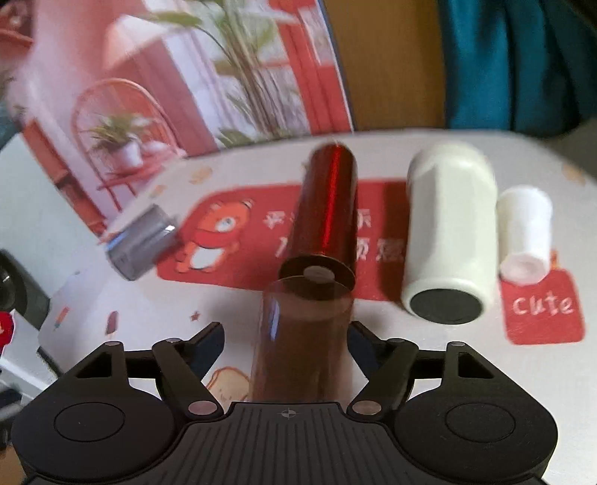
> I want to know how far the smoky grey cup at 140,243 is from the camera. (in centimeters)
Along the camera's viewing axis, the smoky grey cup at 140,243 is 32.5 cm out.
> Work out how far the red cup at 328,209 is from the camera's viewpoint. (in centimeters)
The red cup at 328,209 has a depth from the camera of 24.5 cm.
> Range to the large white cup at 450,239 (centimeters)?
Looking through the camera, the large white cup at 450,239 is about 16.0 cm away.
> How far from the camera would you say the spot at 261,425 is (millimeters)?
Looking through the camera, the spot at 261,425 is about 51 mm away.
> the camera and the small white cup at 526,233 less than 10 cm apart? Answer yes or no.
no
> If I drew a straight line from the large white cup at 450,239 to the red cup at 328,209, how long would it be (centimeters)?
As the crow flies, the large white cup at 450,239 to the red cup at 328,209 is 11.5 cm.
